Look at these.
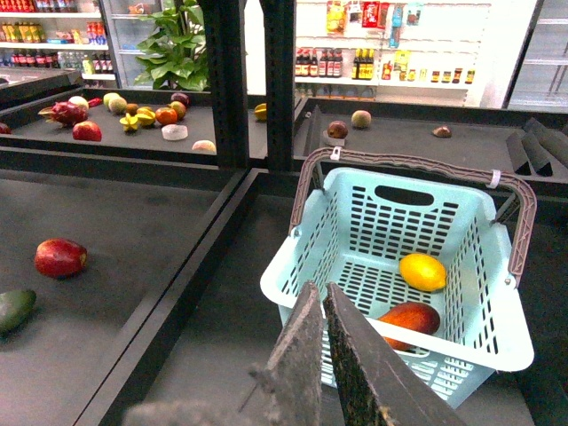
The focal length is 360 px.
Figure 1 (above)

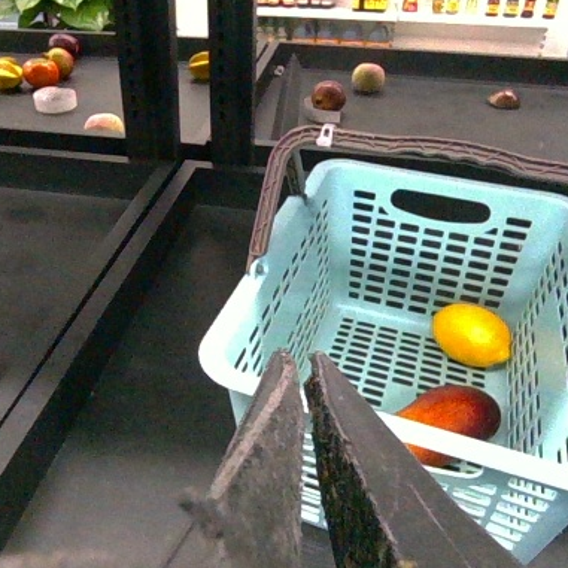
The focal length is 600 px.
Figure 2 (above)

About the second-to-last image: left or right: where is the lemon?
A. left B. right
B. right
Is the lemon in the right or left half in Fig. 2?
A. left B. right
B. right
